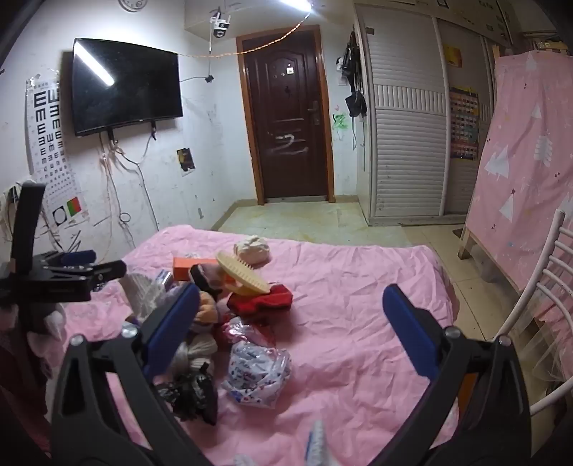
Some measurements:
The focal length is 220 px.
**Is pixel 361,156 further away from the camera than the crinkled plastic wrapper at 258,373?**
Yes.

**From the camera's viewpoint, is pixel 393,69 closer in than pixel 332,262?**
No.

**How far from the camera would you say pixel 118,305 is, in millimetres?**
255 mm.

